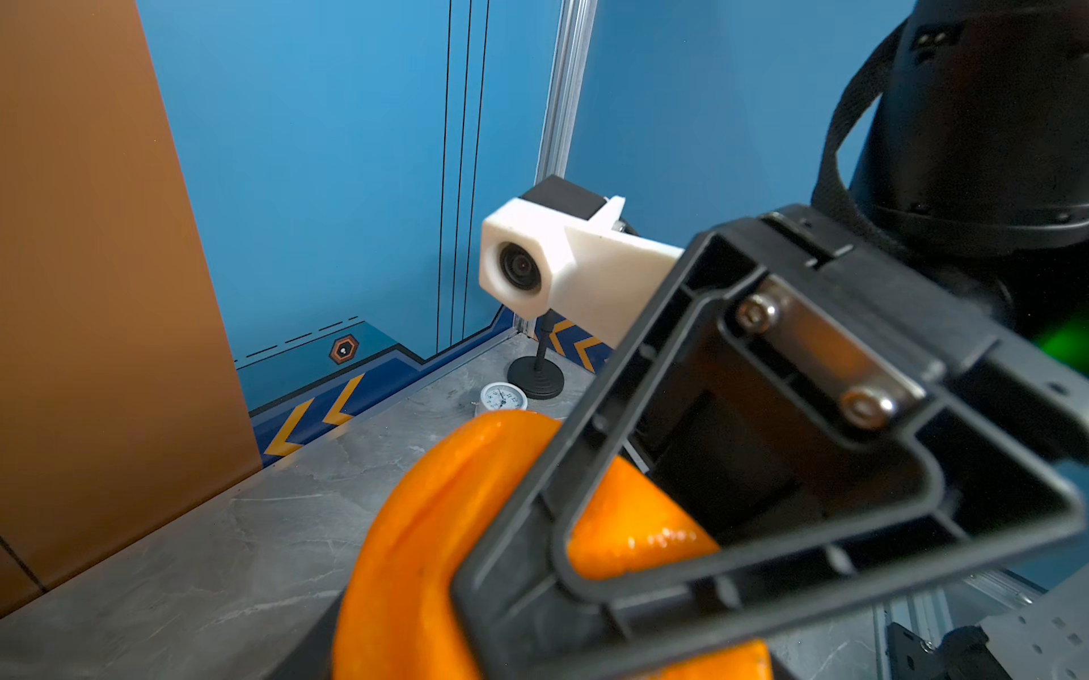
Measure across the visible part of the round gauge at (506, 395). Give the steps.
True size ≈ 7.9 cm
Opposite edges: (479, 399), (524, 394)
Apparent size = sqrt((524 - 479)^2 + (399 - 394)^2) = 45 px
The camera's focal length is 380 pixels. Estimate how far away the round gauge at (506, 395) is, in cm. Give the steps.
Distance from the camera = focal length * true size / apparent size = 380 * 7.9 / 45 = 66.7 cm
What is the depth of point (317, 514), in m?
0.478
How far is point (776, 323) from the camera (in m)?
0.071
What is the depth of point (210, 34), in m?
0.328
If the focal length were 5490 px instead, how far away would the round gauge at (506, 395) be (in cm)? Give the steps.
Distance from the camera = focal length * true size / apparent size = 5490 * 7.9 / 45 = 963.8 cm
